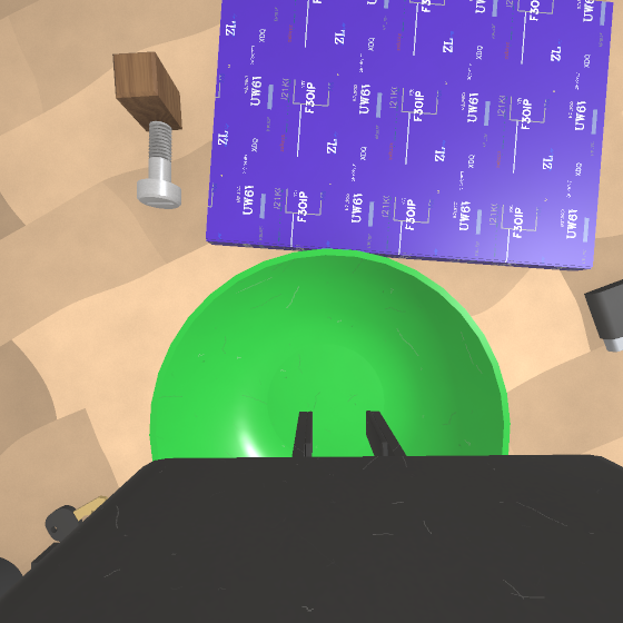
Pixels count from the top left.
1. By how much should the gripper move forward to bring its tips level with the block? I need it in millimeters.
9 millimetres
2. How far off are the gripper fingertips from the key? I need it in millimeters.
178 millimetres
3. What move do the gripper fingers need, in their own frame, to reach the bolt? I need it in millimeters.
97 millimetres to the left, 130 millimetres up, 25 millimetres forward
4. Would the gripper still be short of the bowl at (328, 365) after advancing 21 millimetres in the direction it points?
yes
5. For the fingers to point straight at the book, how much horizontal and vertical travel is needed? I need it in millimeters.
44 millimetres to the right, 157 millimetres up
